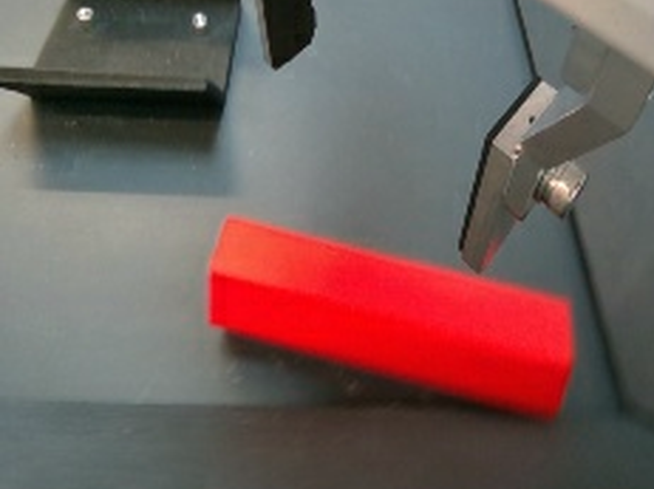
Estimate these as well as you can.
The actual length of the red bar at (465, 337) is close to 15 centimetres.
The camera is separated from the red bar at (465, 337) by 18 centimetres.
